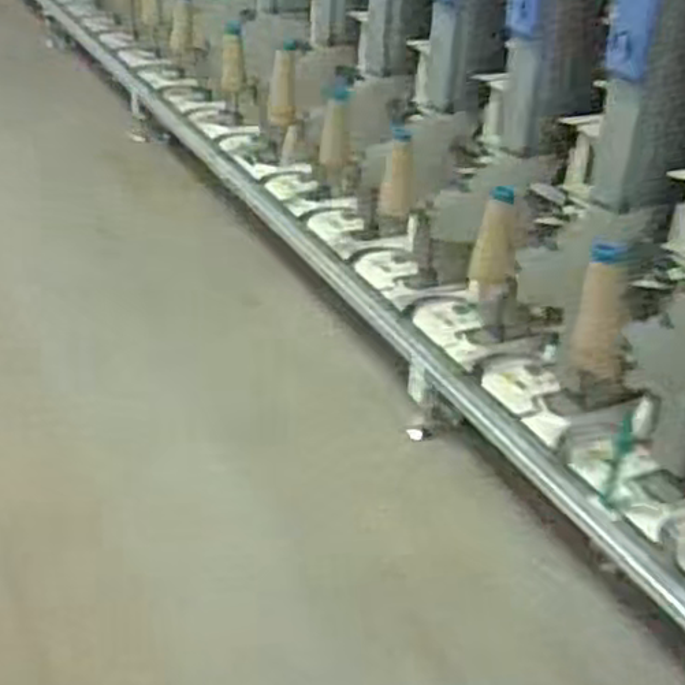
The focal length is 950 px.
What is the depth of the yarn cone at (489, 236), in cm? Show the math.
Opposite edges: (510, 187), (485, 286)
Actual span ≈ 18.9 cm
Span in pixels = √((510 − 485)² + (286 − 187)²) = 102 px
Distance from the camera = focal length × actual span ÷ span in pixels = 950 × 18.9 ÷ 102 = 176.0 cm
